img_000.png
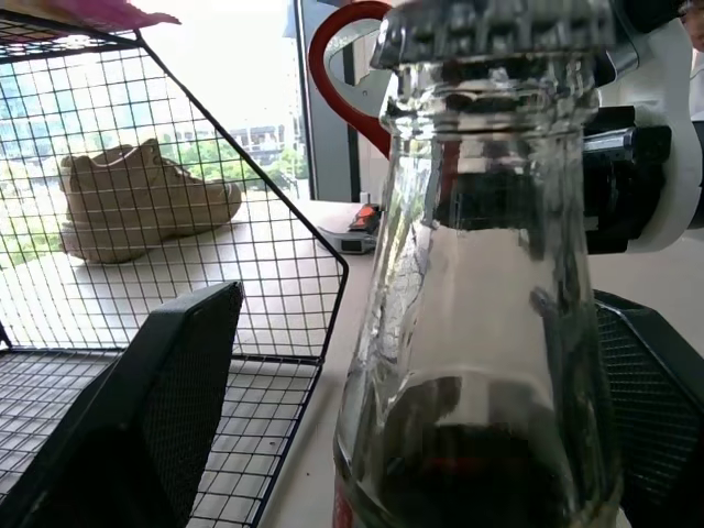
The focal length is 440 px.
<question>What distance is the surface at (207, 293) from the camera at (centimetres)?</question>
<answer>8.3 centimeters</answer>
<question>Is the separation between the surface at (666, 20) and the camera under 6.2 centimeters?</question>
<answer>No</answer>
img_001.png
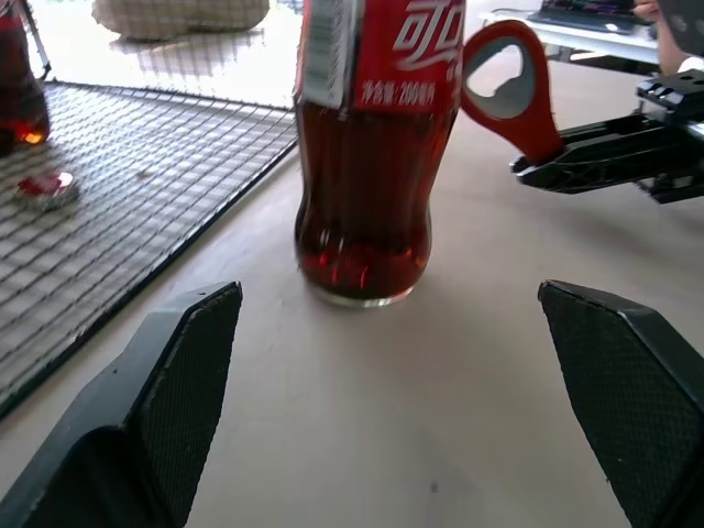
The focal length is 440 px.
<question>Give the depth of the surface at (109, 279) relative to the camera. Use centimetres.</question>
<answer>17.4 centimeters</answer>
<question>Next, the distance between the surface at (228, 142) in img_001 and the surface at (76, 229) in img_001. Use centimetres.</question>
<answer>12.0 centimeters</answer>
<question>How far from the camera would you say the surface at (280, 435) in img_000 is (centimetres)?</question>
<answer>22.4 centimeters</answer>
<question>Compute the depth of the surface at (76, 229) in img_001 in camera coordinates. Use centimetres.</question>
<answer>20.1 centimeters</answer>
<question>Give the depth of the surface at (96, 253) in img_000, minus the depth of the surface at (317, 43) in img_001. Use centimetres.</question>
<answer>36.9 centimeters</answer>
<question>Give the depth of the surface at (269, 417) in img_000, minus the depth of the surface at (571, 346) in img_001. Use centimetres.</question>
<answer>14.8 centimeters</answer>
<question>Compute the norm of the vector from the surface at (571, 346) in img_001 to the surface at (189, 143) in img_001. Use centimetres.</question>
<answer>26.8 centimeters</answer>
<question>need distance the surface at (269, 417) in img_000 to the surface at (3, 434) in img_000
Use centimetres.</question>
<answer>14.6 centimeters</answer>
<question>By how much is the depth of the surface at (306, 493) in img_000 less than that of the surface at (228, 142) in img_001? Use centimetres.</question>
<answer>9.9 centimeters</answer>
